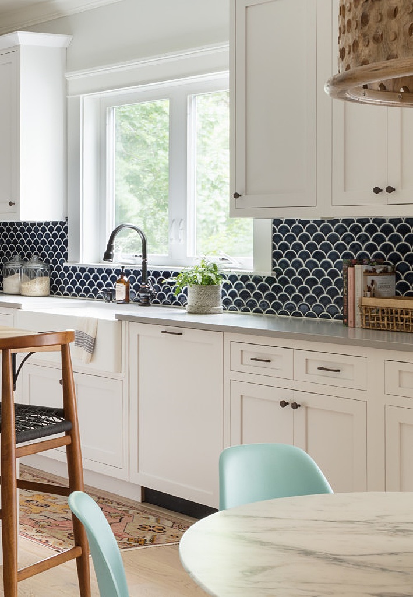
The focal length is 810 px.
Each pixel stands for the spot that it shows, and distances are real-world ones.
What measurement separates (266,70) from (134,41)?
1377 millimetres

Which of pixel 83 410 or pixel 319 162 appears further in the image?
pixel 83 410

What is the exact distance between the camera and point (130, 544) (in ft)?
11.0

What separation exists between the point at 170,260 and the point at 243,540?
3202mm

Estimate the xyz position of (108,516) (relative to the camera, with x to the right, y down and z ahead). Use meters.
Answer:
(-0.46, 1.01, 3.74)

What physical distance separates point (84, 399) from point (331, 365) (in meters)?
1.57

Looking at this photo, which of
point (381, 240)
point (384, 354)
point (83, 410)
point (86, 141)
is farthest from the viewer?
point (86, 141)

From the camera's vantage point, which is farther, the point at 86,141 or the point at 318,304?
the point at 86,141

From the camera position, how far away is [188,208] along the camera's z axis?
14.8 ft

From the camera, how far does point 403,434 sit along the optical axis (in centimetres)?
284

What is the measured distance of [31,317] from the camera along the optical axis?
4.39 m

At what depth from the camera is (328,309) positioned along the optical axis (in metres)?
3.72

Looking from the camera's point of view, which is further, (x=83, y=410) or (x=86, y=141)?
(x=86, y=141)

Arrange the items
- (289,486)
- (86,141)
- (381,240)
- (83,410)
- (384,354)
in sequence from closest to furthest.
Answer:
(289,486) → (384,354) → (381,240) → (83,410) → (86,141)

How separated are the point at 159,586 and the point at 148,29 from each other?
3.00 meters

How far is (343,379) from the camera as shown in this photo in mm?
3021

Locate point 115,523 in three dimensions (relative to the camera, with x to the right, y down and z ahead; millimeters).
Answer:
(-411, 1019, 3643)

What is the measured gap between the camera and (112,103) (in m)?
4.91

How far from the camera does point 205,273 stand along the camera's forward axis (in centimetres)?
397

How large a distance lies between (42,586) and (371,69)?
2.47 m

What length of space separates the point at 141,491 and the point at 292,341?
4.17ft

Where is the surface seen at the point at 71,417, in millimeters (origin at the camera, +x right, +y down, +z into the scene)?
(-456, 404, 2730)

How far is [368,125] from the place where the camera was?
123 inches
